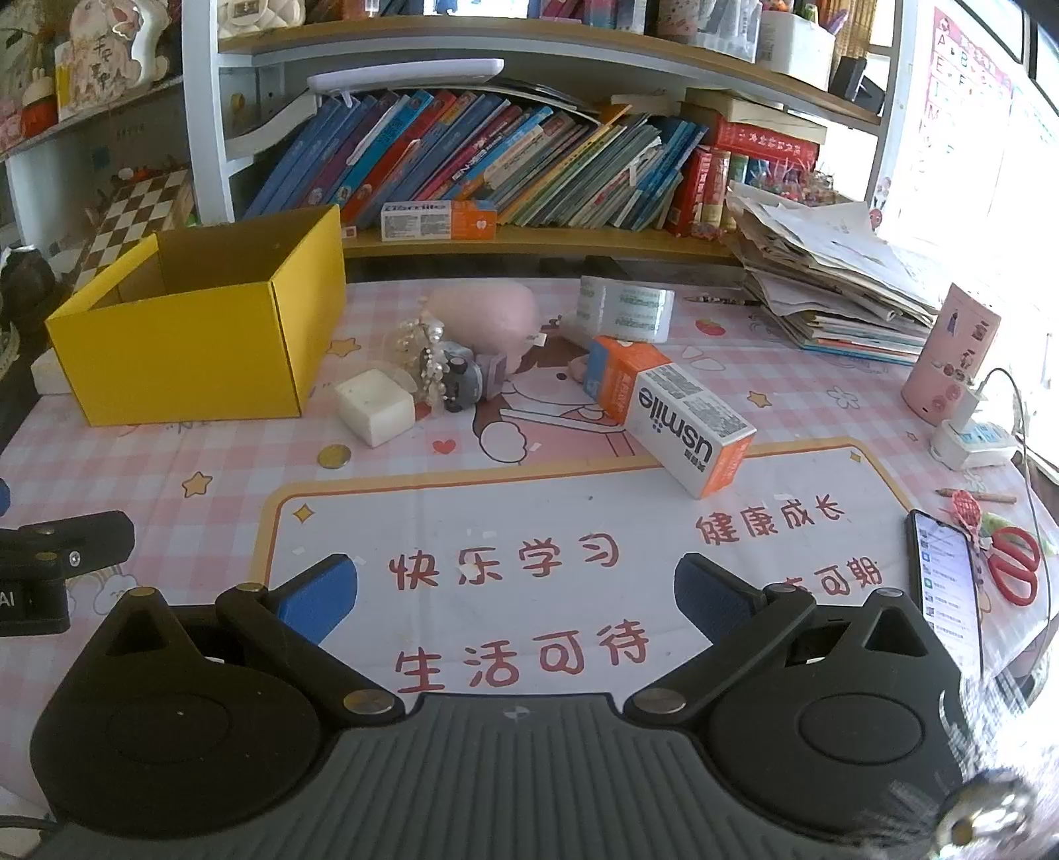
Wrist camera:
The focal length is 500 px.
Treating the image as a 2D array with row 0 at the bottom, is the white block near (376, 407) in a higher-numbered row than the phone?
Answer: Yes.
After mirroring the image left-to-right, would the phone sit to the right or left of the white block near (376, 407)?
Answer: Left.
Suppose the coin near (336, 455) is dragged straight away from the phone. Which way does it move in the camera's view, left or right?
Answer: Left.
